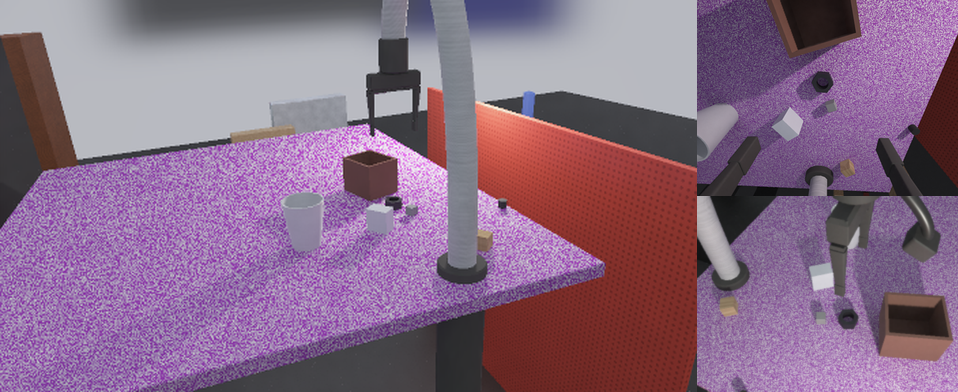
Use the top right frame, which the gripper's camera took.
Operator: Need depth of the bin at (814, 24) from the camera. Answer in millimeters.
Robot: about 221 mm
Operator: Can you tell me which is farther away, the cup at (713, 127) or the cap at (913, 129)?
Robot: the cap
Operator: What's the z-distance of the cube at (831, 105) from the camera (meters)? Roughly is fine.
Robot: about 0.27 m
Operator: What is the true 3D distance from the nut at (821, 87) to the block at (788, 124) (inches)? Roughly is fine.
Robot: about 4 in
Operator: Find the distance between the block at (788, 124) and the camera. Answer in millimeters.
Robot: about 263 mm
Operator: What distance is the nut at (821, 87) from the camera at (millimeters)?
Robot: about 265 mm
